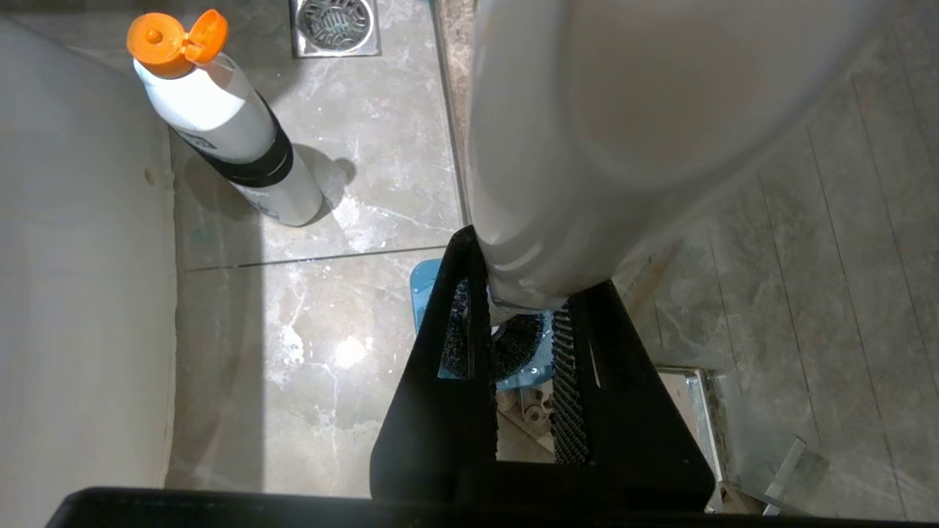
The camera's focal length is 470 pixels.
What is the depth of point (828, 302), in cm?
56.2
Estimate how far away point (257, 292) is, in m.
0.50
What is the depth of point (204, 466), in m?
0.46
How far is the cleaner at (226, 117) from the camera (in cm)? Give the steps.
True span ~ 5.6 cm
Opposite edges: (185, 140), (261, 98)
Span in pixels = sqrt((261 - 185)**2 + (140 - 98)**2) = 87 px
Depth = focal length * true span / span in pixels = 470 * 5.6 / 87 = 30.3 cm
